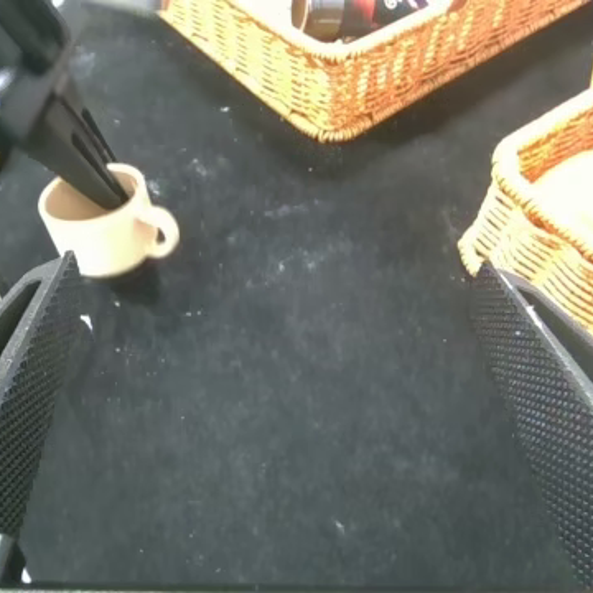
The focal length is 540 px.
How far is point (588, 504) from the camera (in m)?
0.08
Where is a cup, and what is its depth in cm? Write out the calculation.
Pixel: (124, 236)
Opposite edges: (54, 240), (148, 202)
Size in pixels = √((148 − 54)² + (240 − 202)²) = 101 px
True size ≈ 5.4 cm
Distance = focal length × true size / size in pixels = 540 × 5.4 / 101 = 28.9 cm
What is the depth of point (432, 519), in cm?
22.9
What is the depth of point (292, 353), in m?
0.28
